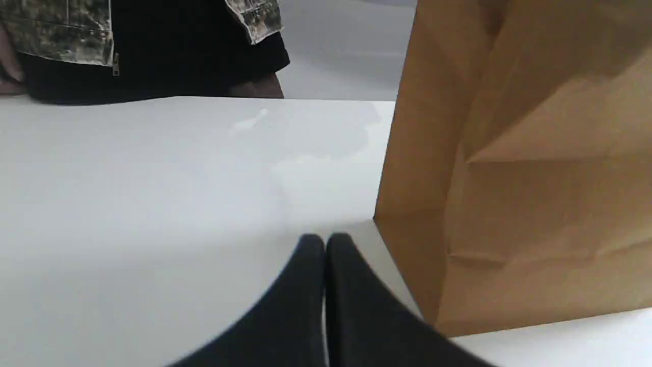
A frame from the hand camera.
Along the viewing direction, how far away is the point at (590, 265)? Roughly is fine. Spell it out. Thirty centimetres
Along the viewing direction, how far away is the point at (448, 301)? Roughly is fine. Spell it out. Twenty-nine centimetres
Along the viewing direction, how far away is the point at (358, 137)? Roughly is fine. Spell it out. Fifty-seven centimetres
Along the viewing direction, how far away is the point at (136, 93)? Roughly is fine. Spell it out. Sixty-one centimetres
Along the viewing direction, how far away is the point at (15, 37)? Roughly is fine. Spell it out. Fifty-two centimetres
Along the viewing direction, how far away is the point at (211, 122)? Roughly is fine. Spell it out. Fifty-seven centimetres
depth from camera for the point at (414, 107)
Roughly is fine. Spell it out. Thirty-one centimetres
Estimate how far the point at (448, 301) lies from the point at (590, 265) in the physical scene. Roughly is fine. Spell it out. Nine centimetres
